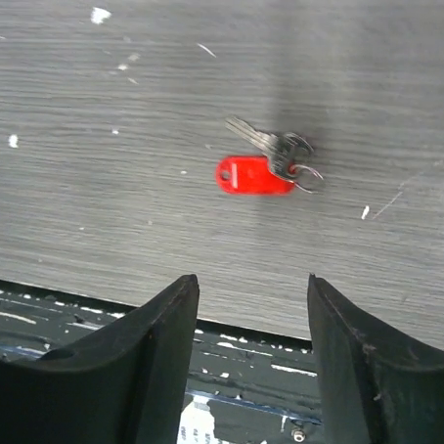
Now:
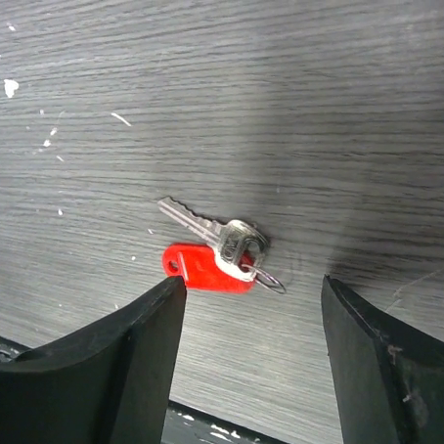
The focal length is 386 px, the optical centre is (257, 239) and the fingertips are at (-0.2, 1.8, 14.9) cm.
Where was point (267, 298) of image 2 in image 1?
[301, 200]
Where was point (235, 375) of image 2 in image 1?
[256, 276]
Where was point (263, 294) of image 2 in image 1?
[299, 196]
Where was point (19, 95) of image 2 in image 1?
[106, 22]
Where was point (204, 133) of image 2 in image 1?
[279, 65]
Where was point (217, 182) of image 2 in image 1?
[280, 104]
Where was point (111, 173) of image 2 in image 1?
[183, 95]
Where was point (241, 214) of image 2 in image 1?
[294, 129]
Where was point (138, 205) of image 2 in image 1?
[202, 124]
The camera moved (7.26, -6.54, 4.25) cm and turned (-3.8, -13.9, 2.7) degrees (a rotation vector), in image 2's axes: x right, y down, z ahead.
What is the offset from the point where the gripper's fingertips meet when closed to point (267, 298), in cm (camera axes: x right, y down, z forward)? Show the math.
Same point in image 1: (301, 200)
Lens distortion: small
Corrected for the turn = (301, 200) rotated by (3.8, 13.9, -2.7) degrees = (399, 166)
Shift in x = 399 − 267 = 132 px
Pixels from centre = 399 − 257 = 142 px
Depth = (focal length × move right − pixels from centre × move ahead) ÷ shift = (386 × 7.26 − 142 × 4.25) ÷ 132 = (2802.36 − 603.5) ÷ 132 = 2198.86 ÷ 132 = 16.7 cm
Right of the camera = (x − centre x) × depth ÷ focal length = (267 − 257) × 16.7 ÷ 386 = 0.4 cm
Down from the camera = (y − centre y) × depth ÷ focal length = (298 − 239) × 16.7 ÷ 386 = 2.6 cm
From the fingertips = (right, down, depth) − fingertips = (0.4, 2.6, 16.7) − (-0.2, 1.8, 14.9) = (0.6, 0.8, 1.8) cm
Would closing now pinch that exact spot? no
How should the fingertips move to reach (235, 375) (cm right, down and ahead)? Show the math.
Same point in image 1: (256, 276)
Lens distortion: small
Corrected for the turn = (256, 276) rotated by (3.8, 13.9, -2.7) degrees = (352, 249)
Shift in y = 249 − 375 = -126 px
Pixels from centre = 249 − 239 = 10 px
Depth = (focal length × move down − pixels from centre × move ahead) ÷ shift = (386 × (-6.54) − 10 × 4.25) ÷ (-126) = (-2524.44 − 42.5) ÷ (-126) = -2566.94 ÷ (-126) = 20.4 cm
Right of the camera = (x − centre x) × depth ÷ focal length = (235 − 257) × 20.4 ÷ 386 = -1.2 cm
Down from the camera = (y − centre y) × depth ÷ focal length = (375 − 239) × 20.4 ÷ 386 = 7.2 cm
From the fingertips = (right, down, depth) − fingertips = (-1.2, 7.2, 20.4) − (-0.2, 1.8, 14.9) = (-1.0, 5.4, 5.5) cm
Would closing now pinch that exact spot? no
